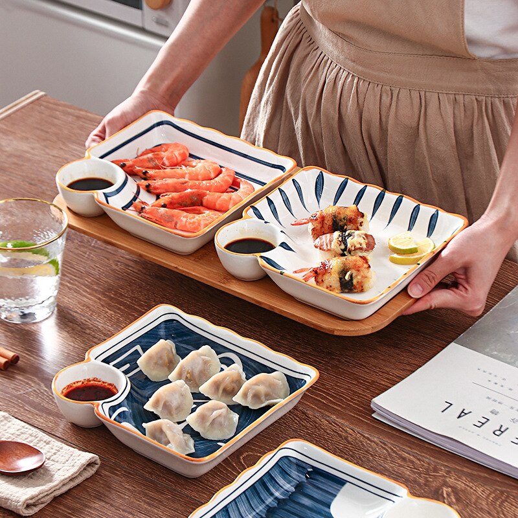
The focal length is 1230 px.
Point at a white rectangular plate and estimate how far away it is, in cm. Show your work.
Location: (381, 226)
Edges: (243, 215), (465, 226)
Size in the image = √((465 − 243)² + (226 − 215)²) = 222 px
True size ≈ 24.3 cm
Distance = focal length × true size ÷ size in the image = 1230 × 24.3 ÷ 222 = 134.6 cm
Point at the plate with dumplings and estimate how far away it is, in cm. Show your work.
Location: (194, 388)
Edges: (85, 360), (303, 392)
Size in the image = √((303 − 85)² + (392 − 360)²) = 220 px
True size ≈ 20.6 cm
Distance = focal length × true size ÷ size in the image = 1230 × 20.6 ÷ 220 = 115.2 cm
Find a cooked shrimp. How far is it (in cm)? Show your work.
Location: (190, 184)
Edges: (142, 187), (232, 180)
Size in the image = √((232 − 142)² + (187 − 180)²) = 90 px
True size ≈ 10.5 cm
Distance = focal length × true size ÷ size in the image = 1230 × 10.5 ÷ 90 = 143.5 cm
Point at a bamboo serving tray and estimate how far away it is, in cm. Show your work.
Location: (230, 282)
Edges: (54, 202), (382, 326)
Size in the image = √((382 − 54)² + (326 − 202)²) = 351 px
True size ≈ 36.7 cm
Distance = focal length × true size ÷ size in the image = 1230 × 36.7 ÷ 351 = 128.6 cm
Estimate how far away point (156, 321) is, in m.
1.23
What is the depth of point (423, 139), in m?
1.47
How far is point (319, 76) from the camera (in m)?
1.54
